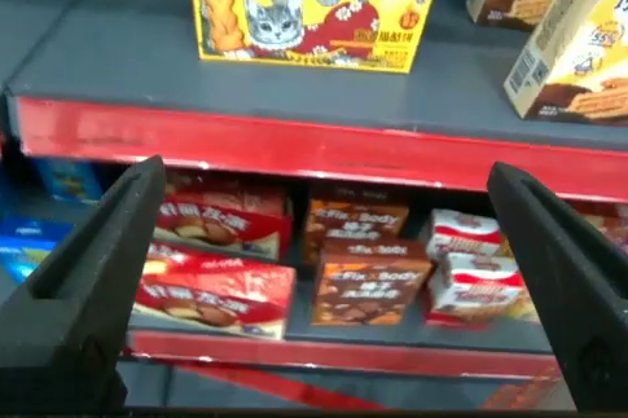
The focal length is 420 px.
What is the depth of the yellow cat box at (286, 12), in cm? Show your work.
Real span ≈ 18.5 cm
Endpoints: (193, 12), (427, 12)
Span in the image = 427 - 193 = 234 px
Distance from the camera = focal length * real span / span in the image = 420 * 18.5 / 234 = 33.2 cm
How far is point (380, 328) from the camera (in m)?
0.745
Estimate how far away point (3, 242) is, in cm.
52.9
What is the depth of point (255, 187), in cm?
65.6
